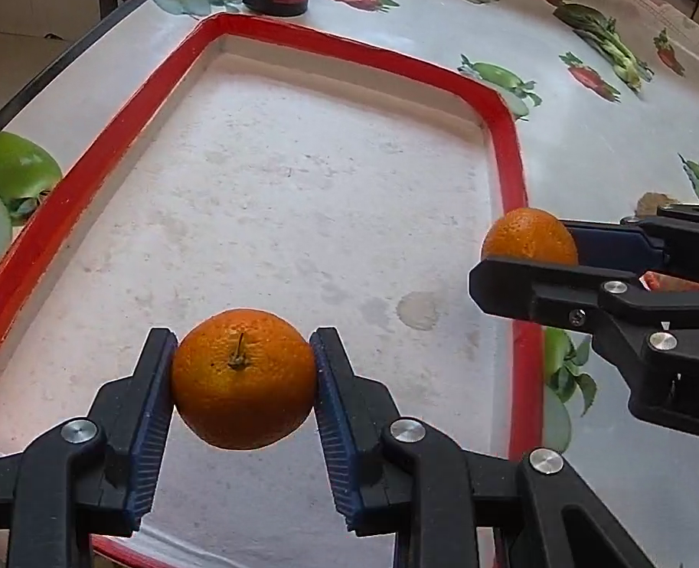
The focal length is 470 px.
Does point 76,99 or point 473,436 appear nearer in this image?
point 473,436

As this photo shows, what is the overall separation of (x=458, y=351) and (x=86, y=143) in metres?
0.212

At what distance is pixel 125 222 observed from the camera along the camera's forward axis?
0.197 m

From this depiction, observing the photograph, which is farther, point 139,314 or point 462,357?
point 462,357

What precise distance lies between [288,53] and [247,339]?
0.826ft

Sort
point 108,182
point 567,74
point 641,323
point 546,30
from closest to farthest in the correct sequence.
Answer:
point 641,323 < point 108,182 < point 567,74 < point 546,30

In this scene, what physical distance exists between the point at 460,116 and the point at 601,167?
0.133m

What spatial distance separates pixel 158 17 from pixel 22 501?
32.7 centimetres

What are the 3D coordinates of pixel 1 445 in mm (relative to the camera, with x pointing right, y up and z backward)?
(-119, -65, -129)

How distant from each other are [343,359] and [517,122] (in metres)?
0.293

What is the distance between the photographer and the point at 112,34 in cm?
24.2

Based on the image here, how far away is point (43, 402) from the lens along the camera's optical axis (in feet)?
0.472

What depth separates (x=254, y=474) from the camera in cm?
15.6

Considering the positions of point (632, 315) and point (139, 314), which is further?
point (139, 314)

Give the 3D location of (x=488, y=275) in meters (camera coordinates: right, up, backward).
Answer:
(0.044, 0.002, -0.144)

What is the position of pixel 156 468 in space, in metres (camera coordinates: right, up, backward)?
(-0.036, -0.038, -0.084)

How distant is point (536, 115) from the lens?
13.76 inches

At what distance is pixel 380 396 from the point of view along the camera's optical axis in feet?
0.329

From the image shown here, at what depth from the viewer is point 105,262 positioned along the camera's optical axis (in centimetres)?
18.3

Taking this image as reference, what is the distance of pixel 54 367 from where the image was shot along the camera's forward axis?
0.152 meters

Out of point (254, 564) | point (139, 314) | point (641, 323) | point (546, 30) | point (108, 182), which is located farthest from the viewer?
point (546, 30)

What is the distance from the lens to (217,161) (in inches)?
9.15

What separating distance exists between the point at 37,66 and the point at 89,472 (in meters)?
1.857
